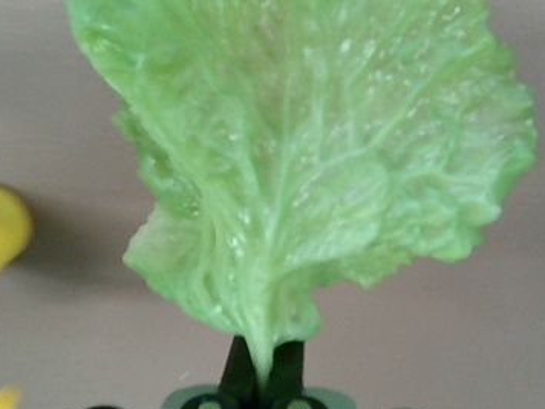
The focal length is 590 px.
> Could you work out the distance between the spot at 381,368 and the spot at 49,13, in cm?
26.9
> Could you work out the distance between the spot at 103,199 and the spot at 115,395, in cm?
13.1
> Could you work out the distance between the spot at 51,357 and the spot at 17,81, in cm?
16.9
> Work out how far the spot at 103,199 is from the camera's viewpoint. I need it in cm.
33.2
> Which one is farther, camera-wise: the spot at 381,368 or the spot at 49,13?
spot at 381,368
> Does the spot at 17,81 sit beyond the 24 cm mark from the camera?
Yes
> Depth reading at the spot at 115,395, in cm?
38.4
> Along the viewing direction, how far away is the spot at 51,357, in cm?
37.7
